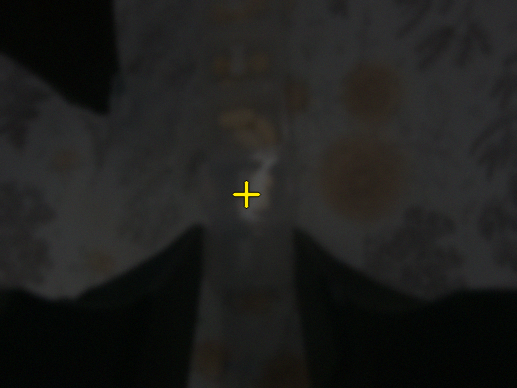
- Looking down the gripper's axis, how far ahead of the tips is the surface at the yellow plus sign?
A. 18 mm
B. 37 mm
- A
